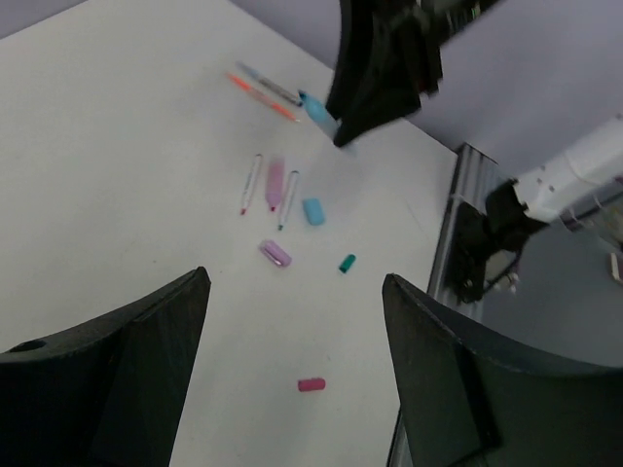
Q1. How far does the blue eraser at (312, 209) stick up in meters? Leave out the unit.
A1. 0.016

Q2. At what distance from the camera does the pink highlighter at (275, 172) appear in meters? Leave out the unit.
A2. 0.574

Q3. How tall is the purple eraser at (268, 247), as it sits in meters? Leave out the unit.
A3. 0.018

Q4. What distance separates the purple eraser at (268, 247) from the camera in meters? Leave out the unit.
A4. 0.498

